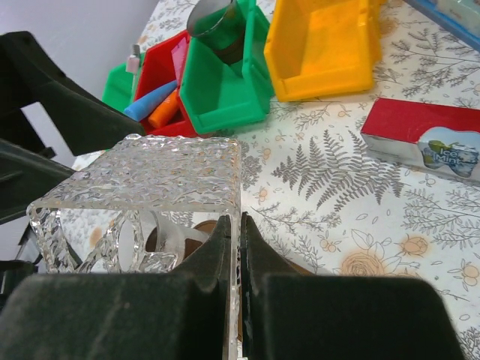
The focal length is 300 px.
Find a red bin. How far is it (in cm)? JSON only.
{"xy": [153, 76], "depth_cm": 54.1}
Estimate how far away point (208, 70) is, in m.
0.481
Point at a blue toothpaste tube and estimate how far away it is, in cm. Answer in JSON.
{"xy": [153, 101], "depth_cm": 50.0}
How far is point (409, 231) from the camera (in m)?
0.280
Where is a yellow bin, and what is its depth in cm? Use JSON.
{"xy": [322, 45], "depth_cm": 41.2}
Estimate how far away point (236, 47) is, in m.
0.420
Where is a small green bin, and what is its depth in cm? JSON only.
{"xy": [226, 90], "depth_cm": 49.7}
